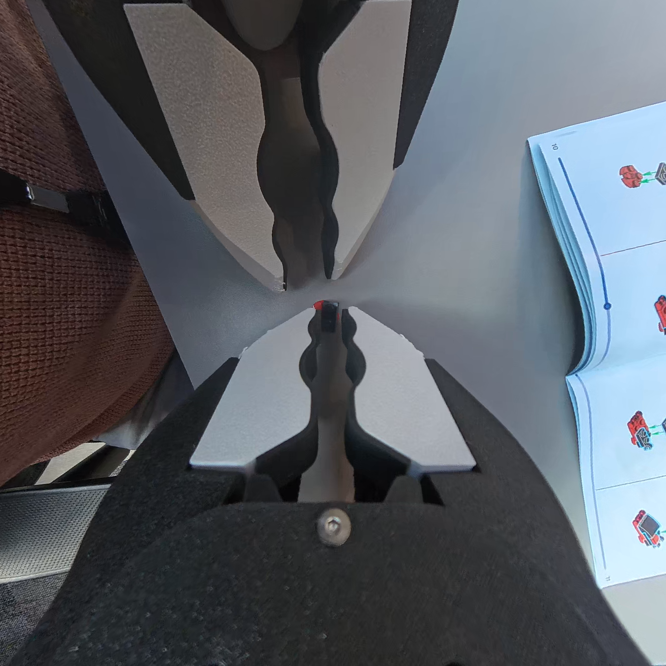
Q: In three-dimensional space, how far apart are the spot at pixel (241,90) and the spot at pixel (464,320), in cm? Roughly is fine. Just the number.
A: 14
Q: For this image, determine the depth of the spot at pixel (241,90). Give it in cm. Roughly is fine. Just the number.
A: 7
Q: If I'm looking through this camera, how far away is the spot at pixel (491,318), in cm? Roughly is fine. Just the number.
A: 15
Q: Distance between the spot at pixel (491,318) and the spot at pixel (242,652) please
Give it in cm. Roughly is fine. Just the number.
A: 16
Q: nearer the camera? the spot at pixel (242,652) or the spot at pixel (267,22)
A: spot at pixel (242,652)
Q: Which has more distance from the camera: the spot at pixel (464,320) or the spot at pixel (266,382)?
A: spot at pixel (464,320)
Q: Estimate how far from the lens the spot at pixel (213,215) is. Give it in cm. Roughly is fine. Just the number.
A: 9
